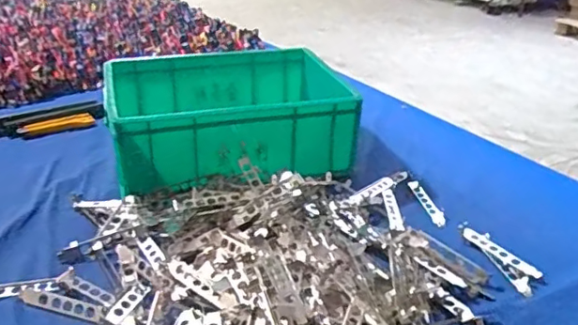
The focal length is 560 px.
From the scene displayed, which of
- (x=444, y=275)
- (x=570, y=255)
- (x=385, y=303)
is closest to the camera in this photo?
(x=385, y=303)

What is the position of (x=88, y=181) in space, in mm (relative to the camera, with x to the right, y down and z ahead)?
(-338, 32, 948)

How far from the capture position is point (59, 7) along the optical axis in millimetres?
2078

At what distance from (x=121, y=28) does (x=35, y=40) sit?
0.279 metres

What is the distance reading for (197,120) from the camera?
859mm

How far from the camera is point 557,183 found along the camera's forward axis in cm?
103.3

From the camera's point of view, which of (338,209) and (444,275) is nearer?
(444,275)

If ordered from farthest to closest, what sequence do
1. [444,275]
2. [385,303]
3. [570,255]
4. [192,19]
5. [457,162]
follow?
[192,19] → [457,162] → [570,255] → [444,275] → [385,303]

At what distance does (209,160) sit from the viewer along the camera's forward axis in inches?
35.94

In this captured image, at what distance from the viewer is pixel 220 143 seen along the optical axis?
90.2 centimetres

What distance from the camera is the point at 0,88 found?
1250 mm

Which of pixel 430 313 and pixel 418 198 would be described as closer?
pixel 430 313

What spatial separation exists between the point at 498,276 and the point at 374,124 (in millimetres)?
519

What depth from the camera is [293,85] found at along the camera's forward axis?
1.187m

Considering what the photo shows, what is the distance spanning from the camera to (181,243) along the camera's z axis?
2.549ft

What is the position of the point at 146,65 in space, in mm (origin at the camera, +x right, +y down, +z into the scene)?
(-280, -192, 1109)

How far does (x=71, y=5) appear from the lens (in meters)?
2.105

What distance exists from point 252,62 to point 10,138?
1.618 ft

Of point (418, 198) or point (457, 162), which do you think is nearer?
point (418, 198)

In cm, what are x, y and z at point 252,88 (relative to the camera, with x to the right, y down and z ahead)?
(-7.5, -15.3, 116.9)

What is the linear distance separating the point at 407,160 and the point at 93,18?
1334 millimetres

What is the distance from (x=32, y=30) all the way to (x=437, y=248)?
1.463 metres

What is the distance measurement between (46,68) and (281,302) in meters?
1.042
